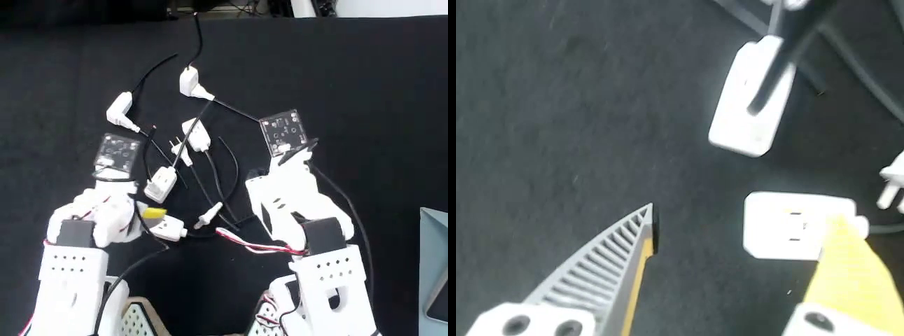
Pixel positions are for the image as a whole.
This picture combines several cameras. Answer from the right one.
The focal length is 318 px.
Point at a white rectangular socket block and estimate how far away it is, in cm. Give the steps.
Position in the image: (778, 224)
Endpoints: (804, 260), (807, 194)
Size in pixels = √((807 − 804)² + (260 − 194)²) = 66 px
Actual size ≈ 3.1 cm
Distance from the camera = focal length × actual size / size in pixels = 318 × 3.1 / 66 = 14.9 cm
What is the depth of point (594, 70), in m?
0.182
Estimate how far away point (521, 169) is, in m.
0.185
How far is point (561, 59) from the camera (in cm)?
18.4
